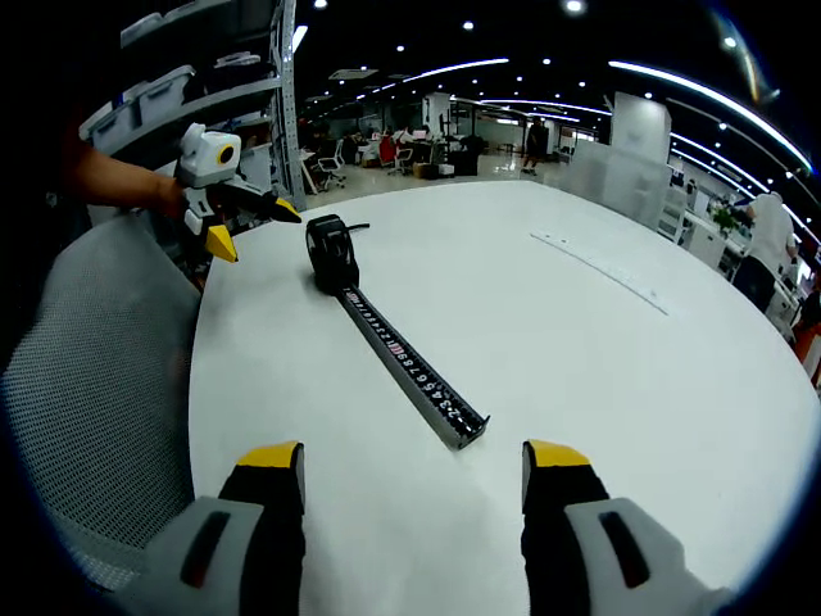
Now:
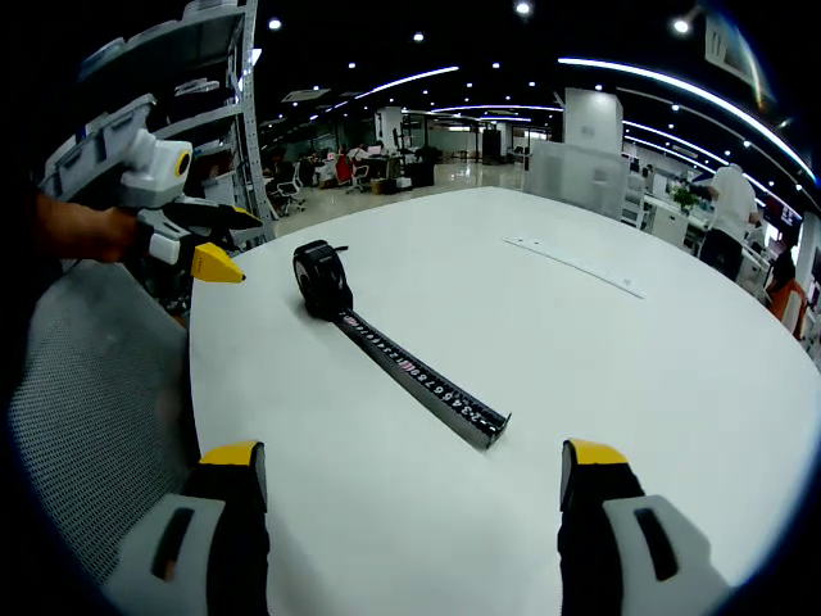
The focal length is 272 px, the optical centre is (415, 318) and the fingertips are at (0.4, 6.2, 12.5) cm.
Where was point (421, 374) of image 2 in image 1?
[408, 359]
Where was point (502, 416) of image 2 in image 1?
[480, 416]
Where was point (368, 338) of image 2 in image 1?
[365, 316]
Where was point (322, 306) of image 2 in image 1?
[325, 279]
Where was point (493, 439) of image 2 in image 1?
[465, 440]
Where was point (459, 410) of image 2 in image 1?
[438, 402]
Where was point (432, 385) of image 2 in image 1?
[417, 372]
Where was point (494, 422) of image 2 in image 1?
[471, 421]
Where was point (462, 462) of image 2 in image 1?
[435, 458]
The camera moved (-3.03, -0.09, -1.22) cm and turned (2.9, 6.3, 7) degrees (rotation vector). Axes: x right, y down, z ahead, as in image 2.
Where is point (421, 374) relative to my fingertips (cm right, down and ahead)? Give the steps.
Match in image 1: (408, 359)
Lens distortion: small
Corrected for the turn = (408, 359) rotated by (-2.9, -6.3, -7) degrees = (384, 376)
Parallax in x = 384 - 421 = -37 px
Pixels from centre = 384 - 415 = -31 px
Depth = (focal length * move right - pixels from centre * move ahead) / parallax = (272 * (-3.03) - (-31) * (-1.22)) / (-37) = (-824.16 - 37.82) / (-37) = -861.98 / (-37) = 23.3 cm
Right of the camera = (x - centre x) * depth / focal length = (421 - 415) * 23.3 / 272 = 0.5 cm
Down from the camera = (y - centre y) * depth / focal length = (374 - 318) * 23.3 / 272 = 4.8 cm
Offset = (right, down, depth) - fingertips = (0.5, 4.8, 23.3) - (0.4, 6.2, 12.5) = (0.1, -1.4, 10.8) cm
Between the fingers? no
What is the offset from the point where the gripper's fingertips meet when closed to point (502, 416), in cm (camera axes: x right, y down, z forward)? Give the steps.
Match in image 1: (480, 416)
Lens distortion: small
Corrected for the turn = (480, 416) rotated by (-2.9, -6.3, -7) degrees = (462, 423)
Parallax in x = 462 - 502 = -40 px
Pixels from centre = 462 - 415 = 47 px
Depth = (focal length * move right - pixels from centre * move ahead) / parallax = (272 * (-3.03) - 47 * (-1.22)) / (-40) = (-824.16 - (-57.34)) / (-40) = -766.82 / (-40) = 19.2 cm
Right of the camera ≈ 6.7 cm
Down from the camera ≈ 7.6 cm
Offset = (right, down, depth) - fingertips = (6.7, 7.6, 19.2) - (0.4, 6.2, 12.5) = (6.3, 1.4, 6.7) cm
Between the fingers? no
